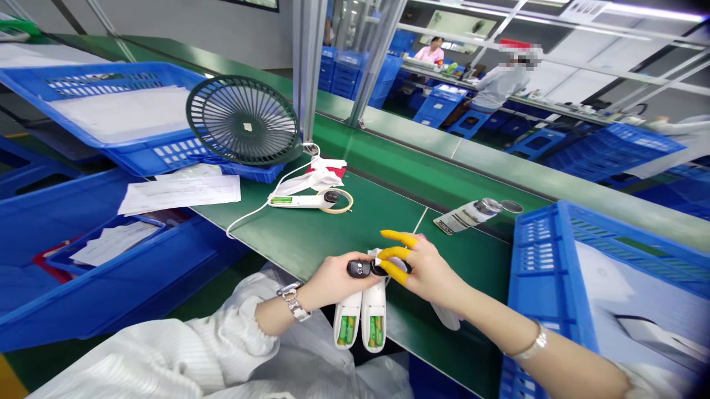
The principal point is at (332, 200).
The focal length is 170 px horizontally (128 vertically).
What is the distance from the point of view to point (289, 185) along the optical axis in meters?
0.421

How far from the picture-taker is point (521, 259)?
0.372 meters

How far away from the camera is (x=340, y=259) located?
258 millimetres

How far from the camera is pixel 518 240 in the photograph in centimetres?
40.7

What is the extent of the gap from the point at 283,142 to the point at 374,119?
0.722 m

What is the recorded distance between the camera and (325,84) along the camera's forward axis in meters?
2.710

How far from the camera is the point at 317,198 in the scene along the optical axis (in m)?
0.370

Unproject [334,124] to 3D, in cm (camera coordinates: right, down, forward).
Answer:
(0.8, -45.5, 77.9)

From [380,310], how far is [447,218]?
10.78 inches

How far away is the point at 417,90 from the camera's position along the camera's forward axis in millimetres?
3326

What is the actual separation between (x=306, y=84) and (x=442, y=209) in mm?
506

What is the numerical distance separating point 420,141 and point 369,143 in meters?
0.232

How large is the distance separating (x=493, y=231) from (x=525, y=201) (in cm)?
21.5

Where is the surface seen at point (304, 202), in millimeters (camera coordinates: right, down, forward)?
(-61, 3, 366)

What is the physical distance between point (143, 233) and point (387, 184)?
3.073 feet

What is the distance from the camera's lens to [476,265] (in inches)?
14.10

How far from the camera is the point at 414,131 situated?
2.624 feet

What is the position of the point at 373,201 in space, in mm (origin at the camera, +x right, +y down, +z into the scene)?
(102, 2, 434)
